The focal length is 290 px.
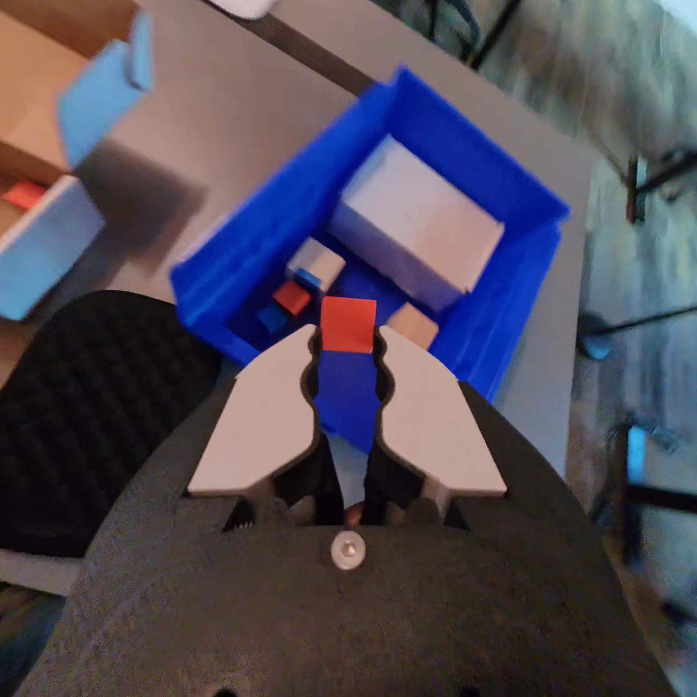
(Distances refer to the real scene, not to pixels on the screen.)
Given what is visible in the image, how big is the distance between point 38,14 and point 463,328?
427mm

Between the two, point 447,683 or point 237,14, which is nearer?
point 447,683

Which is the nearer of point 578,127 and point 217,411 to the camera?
point 217,411

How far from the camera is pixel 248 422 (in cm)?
7.9

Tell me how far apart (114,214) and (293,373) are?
28.3 centimetres

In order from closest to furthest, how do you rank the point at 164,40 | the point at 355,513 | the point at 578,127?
the point at 355,513
the point at 164,40
the point at 578,127

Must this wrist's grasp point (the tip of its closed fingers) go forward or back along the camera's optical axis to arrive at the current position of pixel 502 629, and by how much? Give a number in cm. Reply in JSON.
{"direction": "back", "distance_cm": 10.3}

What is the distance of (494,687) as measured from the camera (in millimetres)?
37

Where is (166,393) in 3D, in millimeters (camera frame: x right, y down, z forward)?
(-138, 34, 222)

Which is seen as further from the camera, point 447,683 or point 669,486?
point 669,486

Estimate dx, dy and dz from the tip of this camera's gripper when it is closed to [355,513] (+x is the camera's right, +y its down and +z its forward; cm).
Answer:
(0.6, 14.8, 10.3)

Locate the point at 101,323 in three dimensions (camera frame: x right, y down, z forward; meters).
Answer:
(-0.187, -0.019, 0.222)

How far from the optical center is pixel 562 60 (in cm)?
198.7

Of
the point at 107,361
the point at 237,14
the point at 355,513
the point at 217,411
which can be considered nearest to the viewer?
the point at 217,411

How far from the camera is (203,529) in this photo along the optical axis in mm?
56

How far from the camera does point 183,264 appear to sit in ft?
0.564

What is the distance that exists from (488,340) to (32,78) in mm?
405

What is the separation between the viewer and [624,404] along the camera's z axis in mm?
1363

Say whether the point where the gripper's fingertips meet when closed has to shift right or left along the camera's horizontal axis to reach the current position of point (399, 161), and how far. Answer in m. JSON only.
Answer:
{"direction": "right", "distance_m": 0.052}

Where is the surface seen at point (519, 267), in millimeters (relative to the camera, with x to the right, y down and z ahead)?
(166, -79, 284)

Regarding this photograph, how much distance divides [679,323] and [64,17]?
8.160ft

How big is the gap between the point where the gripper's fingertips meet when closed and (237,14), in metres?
0.465

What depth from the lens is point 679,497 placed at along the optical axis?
43.18 inches

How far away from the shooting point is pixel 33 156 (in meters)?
0.206

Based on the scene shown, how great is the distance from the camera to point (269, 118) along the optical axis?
33.4 centimetres

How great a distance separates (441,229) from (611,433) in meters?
1.562

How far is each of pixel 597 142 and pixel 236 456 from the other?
274.6cm
